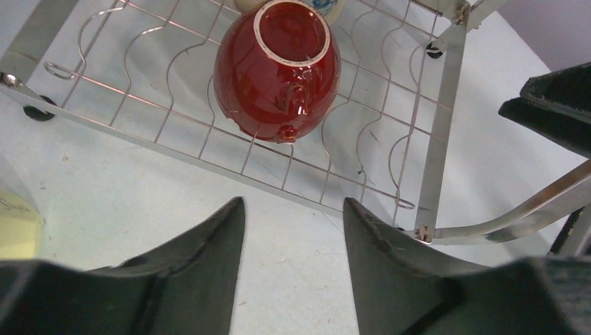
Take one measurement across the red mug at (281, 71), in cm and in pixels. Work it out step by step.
Real span ≈ 10.3 cm
Opposite edges: (214, 71), (339, 71)
Apparent span = 339 − 214 = 125 px
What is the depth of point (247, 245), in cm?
29.7
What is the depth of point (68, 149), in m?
0.275
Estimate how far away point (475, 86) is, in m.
0.416
